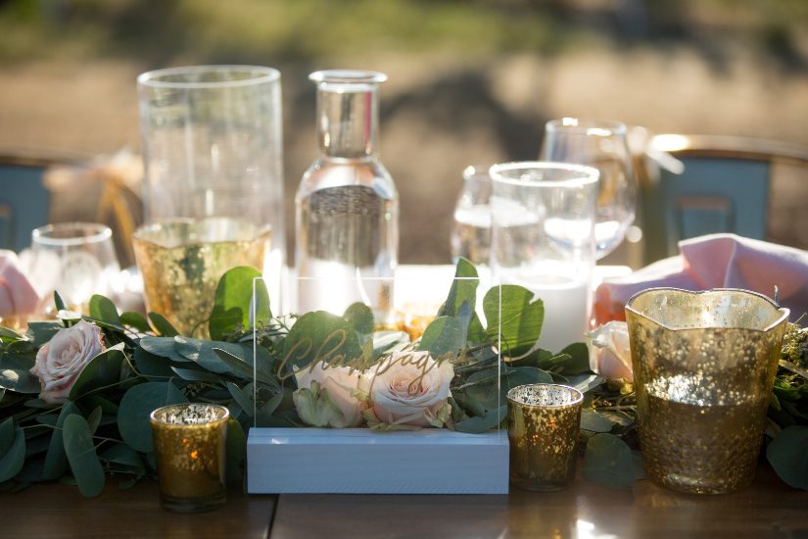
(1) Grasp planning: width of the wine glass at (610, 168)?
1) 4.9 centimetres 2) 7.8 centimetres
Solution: 2)
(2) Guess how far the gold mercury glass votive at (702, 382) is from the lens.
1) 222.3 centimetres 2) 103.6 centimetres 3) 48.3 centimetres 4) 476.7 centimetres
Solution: 2)
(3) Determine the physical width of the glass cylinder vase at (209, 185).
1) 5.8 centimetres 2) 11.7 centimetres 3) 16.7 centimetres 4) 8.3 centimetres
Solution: 2)
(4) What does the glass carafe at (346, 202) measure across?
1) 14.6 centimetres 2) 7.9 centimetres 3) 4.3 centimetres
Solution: 2)
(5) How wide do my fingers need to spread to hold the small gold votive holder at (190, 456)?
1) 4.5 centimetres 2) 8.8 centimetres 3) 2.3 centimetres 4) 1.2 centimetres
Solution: 1)
